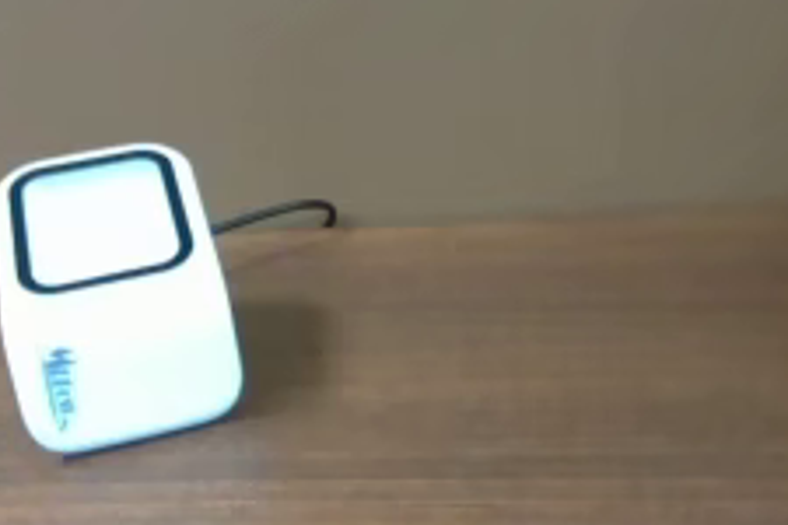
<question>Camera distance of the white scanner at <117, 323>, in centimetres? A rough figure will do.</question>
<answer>45</answer>
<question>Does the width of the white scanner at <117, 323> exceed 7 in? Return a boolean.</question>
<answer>false</answer>
